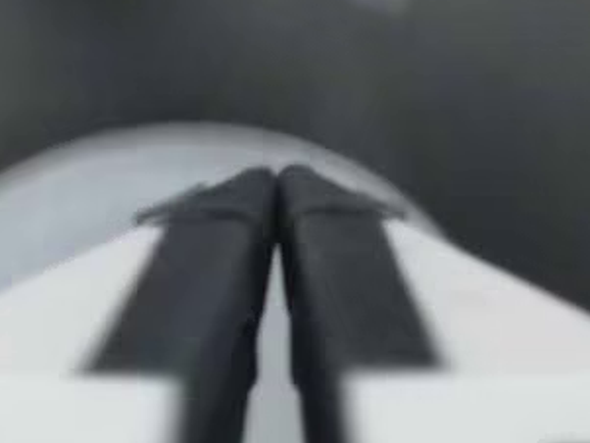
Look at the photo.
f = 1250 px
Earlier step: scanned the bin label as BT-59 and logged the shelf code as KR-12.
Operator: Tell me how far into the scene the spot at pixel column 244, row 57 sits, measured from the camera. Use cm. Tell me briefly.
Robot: I'd say 59 cm.
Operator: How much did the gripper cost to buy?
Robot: Can't tell from the photo.
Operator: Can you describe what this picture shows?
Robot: A blurry close-up of two dark gripper fingers held together, with white parts on either side and a pale, round-edged object behind them against a dark grey background.
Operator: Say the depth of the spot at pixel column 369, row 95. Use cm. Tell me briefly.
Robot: Depth: 56 cm.
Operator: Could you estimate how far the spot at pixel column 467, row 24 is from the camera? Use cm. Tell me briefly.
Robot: Looks like 58 cm.
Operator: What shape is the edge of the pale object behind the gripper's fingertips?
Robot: Curved, like an arc.
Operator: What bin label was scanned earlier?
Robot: BT-59
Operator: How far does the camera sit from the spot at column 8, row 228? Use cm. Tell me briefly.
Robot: I'd estimate 53 cm.
